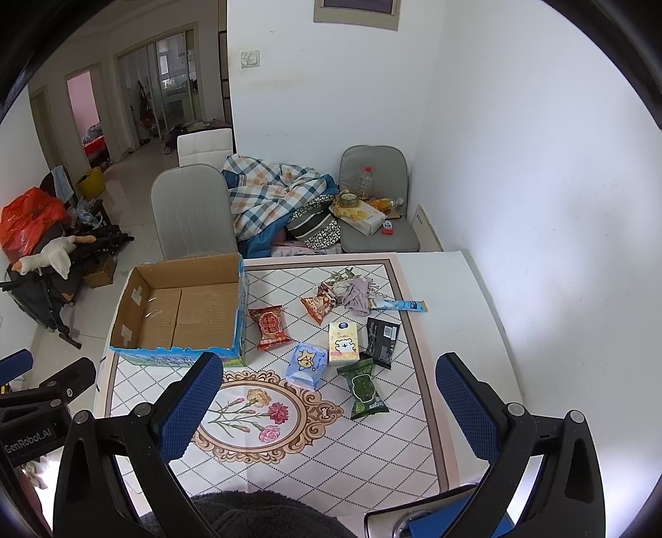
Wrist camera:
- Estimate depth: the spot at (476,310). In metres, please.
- 0.649 m
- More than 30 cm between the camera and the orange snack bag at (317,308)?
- yep
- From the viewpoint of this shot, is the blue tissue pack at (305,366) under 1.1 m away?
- yep
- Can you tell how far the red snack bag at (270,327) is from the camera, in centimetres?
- 56.0 cm
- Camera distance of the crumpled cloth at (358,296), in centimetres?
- 62.3 cm
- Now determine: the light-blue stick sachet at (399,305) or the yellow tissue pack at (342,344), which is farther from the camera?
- the light-blue stick sachet
